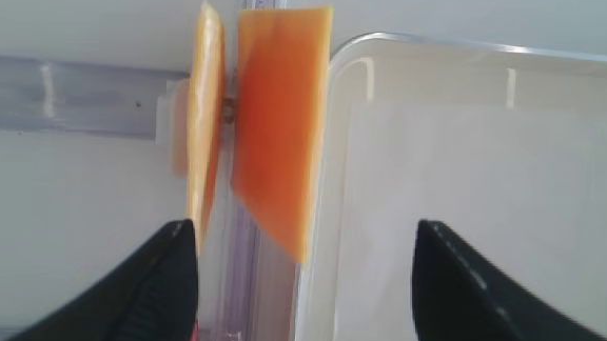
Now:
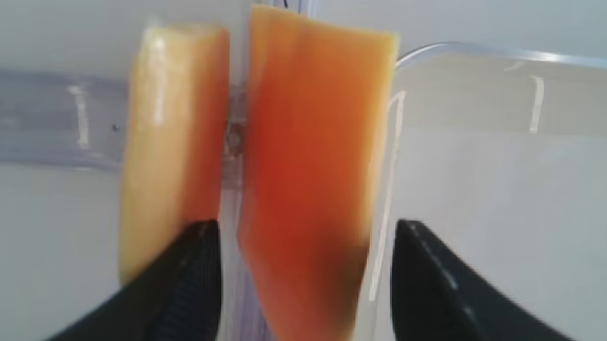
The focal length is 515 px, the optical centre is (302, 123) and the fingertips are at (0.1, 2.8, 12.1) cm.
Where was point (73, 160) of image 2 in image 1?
[114, 130]
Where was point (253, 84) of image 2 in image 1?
[241, 67]
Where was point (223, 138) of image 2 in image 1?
[221, 109]
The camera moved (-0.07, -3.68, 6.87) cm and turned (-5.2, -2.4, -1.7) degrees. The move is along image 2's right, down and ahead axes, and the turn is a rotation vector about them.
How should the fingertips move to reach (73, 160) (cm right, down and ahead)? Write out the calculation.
Match in image 1: (114, 130)
Lens distortion: small
Corrected for the turn = (114, 130) rotated by (5.2, 2.4, 1.7) degrees = (138, 78)
Shift in y = 78 - 160 = -82 px
Pixels from centre = 78 - 123 = -45 px
Depth = (focal length * move down - pixels from centre * move ahead) / shift = (515 * (-3.68) - (-45) * 6.87) / (-82) = (-1895.2 - (-309.15)) / (-82) = -1586.05 / (-82) = 19.3 cm
Right of the camera = (x - centre x) * depth / focal length = (73 - 302) * 19.3 / 515 = -8.6 cm
Down from the camera = (y - centre y) * depth / focal length = (160 - 123) * 19.3 / 515 = 1.4 cm
From the fingertips = (right, down, depth) - fingertips = (-8.6, 1.4, 19.3) - (0.1, 2.8, 12.1) = (-8.7, -1.4, 7.2) cm
Between the fingers? no
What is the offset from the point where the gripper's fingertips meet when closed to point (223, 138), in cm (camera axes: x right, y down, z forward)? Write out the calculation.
Match in image 1: (221, 109)
Lens distortion: small
Corrected for the turn = (221, 109) rotated by (5.2, 2.4, 1.7) degrees = (244, 60)
Shift in y = 60 - 138 = -78 px
Pixels from centre = 60 - 123 = -63 px
Depth = (focal length * move down - pixels from centre * move ahead) / shift = (515 * (-3.68) - (-63) * 6.87) / (-78) = (-1895.2 - (-432.81)) / (-78) = -1462.39 / (-78) = 18.7 cm
Right of the camera = (x - centre x) * depth / focal length = (223 - 302) * 18.7 / 515 = -2.9 cm
Down from the camera = (y - centre y) * depth / focal length = (138 - 123) * 18.7 / 515 = 0.5 cm
From the fingertips = (right, down, depth) - fingertips = (-2.9, 0.5, 18.7) - (0.1, 2.8, 12.1) = (-3.0, -2.3, 6.6) cm
Between the fingers? no
